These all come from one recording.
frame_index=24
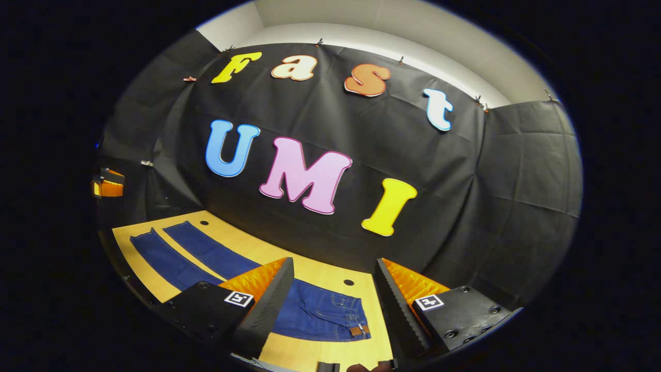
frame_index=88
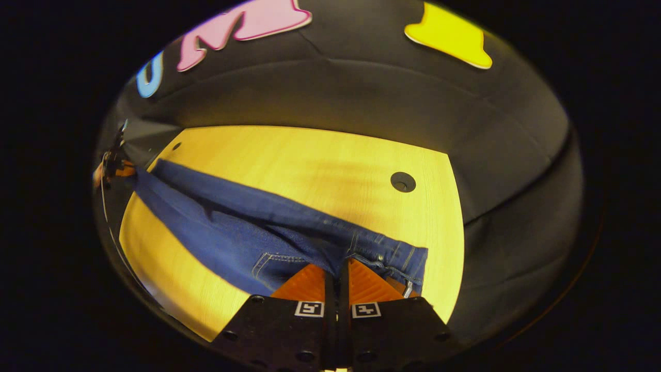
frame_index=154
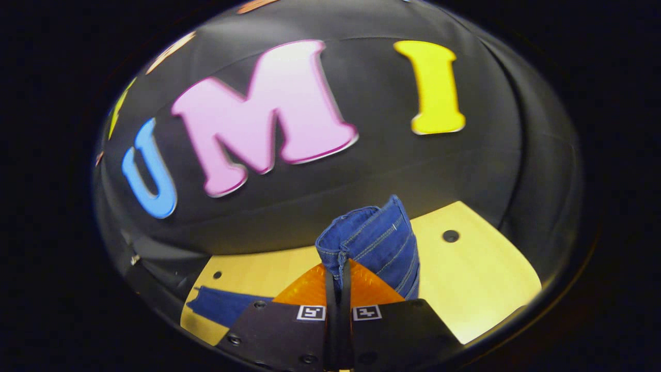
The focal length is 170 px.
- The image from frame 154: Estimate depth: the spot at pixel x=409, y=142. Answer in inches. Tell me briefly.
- Its depth is about 13.7 inches.
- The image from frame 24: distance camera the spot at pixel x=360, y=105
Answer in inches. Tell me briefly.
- That's 24.2 inches.
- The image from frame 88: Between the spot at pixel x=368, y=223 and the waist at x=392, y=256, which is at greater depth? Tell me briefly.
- The spot at pixel x=368, y=223 is farther.
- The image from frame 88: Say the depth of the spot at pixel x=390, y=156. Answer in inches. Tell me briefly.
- About 12.7 inches.
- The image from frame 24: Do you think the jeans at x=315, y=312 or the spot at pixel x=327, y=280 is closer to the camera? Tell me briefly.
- The jeans at x=315, y=312, I think.
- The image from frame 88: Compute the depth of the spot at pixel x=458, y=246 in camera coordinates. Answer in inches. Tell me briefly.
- That's 8.1 inches.
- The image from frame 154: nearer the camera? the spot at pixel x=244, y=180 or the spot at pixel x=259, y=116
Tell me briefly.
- the spot at pixel x=259, y=116
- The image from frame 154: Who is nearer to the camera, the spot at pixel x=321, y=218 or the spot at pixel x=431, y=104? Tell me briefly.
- That's the spot at pixel x=431, y=104.
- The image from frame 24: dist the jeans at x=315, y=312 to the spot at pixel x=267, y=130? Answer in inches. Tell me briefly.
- About 31.9 inches apart.
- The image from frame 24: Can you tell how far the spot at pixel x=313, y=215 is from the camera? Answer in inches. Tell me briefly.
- Approximately 27.0 inches.
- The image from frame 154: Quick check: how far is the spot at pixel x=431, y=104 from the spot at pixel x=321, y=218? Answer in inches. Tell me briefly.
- Looks like 17.8 inches.
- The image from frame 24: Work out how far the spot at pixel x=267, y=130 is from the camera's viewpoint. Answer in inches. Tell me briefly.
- The camera is 25.5 inches from the spot at pixel x=267, y=130.
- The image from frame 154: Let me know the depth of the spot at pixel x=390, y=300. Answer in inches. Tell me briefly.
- Roughly 2.7 inches.
